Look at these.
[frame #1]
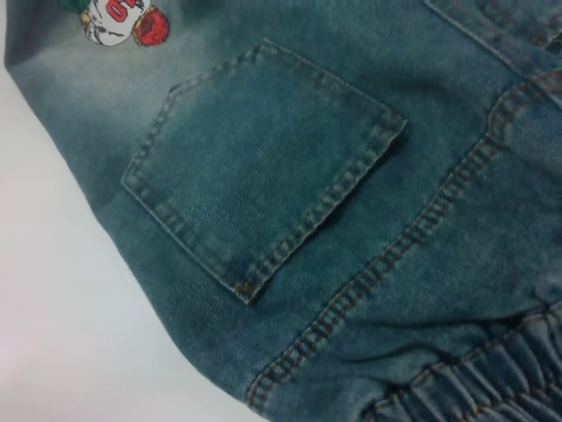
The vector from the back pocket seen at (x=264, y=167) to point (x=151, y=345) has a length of 10.7 centimetres.
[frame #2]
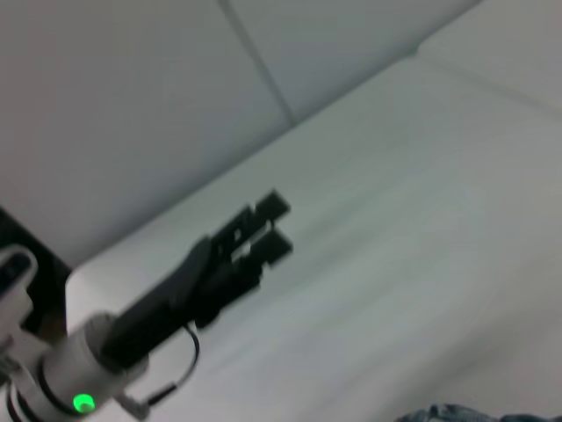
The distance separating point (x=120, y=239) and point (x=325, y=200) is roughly 33.2 centimetres.
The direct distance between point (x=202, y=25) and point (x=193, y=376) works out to 41.4 centimetres.
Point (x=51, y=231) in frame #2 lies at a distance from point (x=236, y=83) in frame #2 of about 32.4 centimetres.
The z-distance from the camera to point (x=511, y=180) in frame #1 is 23.3 centimetres.
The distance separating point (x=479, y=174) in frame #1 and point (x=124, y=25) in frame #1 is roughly 26.1 centimetres.
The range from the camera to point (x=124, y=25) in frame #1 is 36.7 centimetres.
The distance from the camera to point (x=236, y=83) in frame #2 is 71.5 centimetres.
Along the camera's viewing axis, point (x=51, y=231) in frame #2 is 73.6 centimetres out.
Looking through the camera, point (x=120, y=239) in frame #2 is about 77.1 centimetres away.
